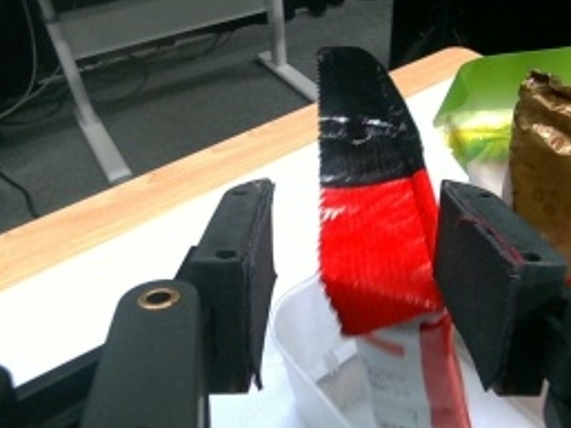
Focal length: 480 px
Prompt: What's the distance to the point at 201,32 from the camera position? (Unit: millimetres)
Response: roughly 2088 millimetres

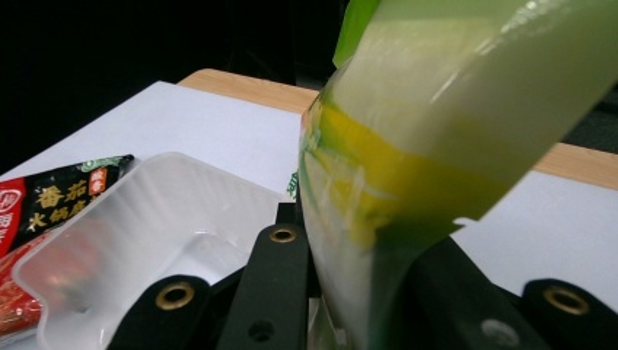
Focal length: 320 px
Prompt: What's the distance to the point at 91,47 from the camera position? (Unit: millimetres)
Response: roughly 1018 millimetres

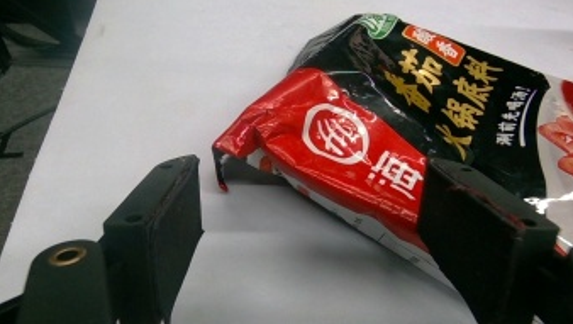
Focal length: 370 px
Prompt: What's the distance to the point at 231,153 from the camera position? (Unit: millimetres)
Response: roughly 122 millimetres

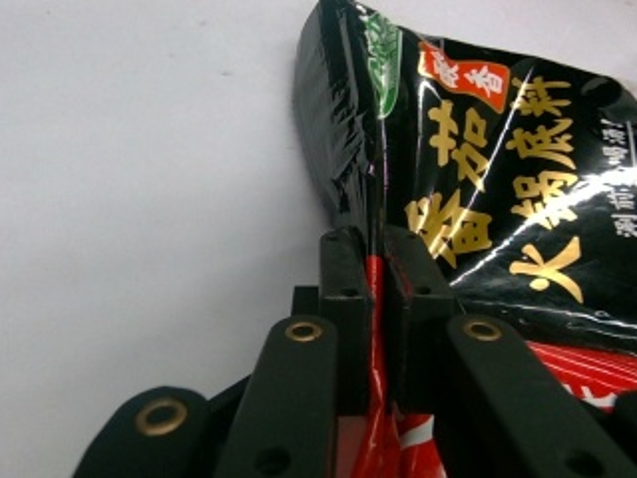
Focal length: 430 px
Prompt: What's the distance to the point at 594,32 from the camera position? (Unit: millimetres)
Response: roughly 199 millimetres

